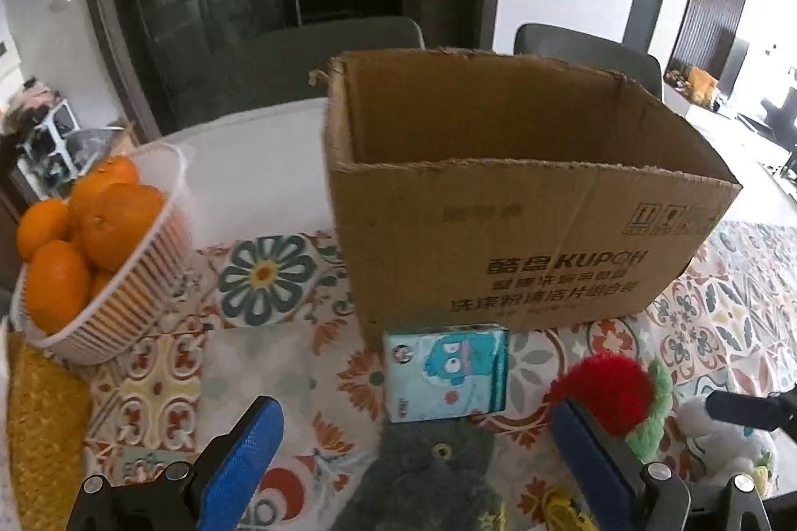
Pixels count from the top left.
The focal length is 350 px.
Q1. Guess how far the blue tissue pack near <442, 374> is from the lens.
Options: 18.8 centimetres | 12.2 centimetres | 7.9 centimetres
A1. 18.8 centimetres

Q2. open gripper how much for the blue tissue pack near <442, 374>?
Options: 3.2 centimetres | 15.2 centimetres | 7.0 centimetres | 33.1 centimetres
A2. 7.0 centimetres

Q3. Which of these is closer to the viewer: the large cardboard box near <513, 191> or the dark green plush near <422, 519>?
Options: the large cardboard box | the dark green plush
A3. the large cardboard box

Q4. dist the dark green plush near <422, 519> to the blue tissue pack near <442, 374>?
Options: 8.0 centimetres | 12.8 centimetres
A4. 8.0 centimetres

